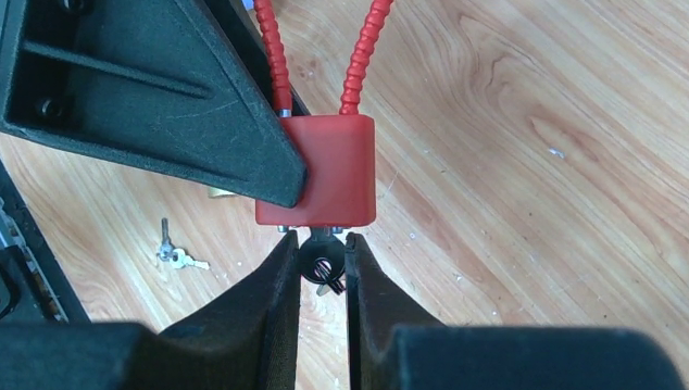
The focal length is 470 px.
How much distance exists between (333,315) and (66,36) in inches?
9.62

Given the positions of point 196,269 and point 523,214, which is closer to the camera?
point 523,214

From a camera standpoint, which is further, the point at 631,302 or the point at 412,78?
the point at 412,78

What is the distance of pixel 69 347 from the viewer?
3.4 cm

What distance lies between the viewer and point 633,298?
10.48 inches

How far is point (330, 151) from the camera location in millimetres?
126

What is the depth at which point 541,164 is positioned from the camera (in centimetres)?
28.8

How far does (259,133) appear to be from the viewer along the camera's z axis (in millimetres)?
123

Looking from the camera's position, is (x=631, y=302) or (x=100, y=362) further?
(x=631, y=302)

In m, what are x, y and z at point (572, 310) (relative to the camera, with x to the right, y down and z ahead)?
(0.135, 0.068, 0.276)

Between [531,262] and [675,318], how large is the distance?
3.14 inches

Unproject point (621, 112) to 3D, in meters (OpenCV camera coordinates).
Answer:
(0.166, -0.049, 0.277)

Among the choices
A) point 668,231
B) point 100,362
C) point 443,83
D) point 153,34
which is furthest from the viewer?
point 443,83

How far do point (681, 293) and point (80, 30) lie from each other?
1.014 ft

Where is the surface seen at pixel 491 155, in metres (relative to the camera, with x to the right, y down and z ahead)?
(0.094, -0.025, 0.298)

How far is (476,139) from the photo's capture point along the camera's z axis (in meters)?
0.302

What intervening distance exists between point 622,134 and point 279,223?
0.782 ft

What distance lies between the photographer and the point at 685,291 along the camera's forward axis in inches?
10.18

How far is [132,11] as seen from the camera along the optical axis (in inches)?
4.87

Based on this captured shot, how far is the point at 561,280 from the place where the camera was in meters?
0.279

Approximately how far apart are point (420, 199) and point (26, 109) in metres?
0.234

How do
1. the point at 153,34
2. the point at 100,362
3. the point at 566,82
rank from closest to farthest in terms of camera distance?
the point at 100,362
the point at 153,34
the point at 566,82

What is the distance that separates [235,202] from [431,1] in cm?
20.4
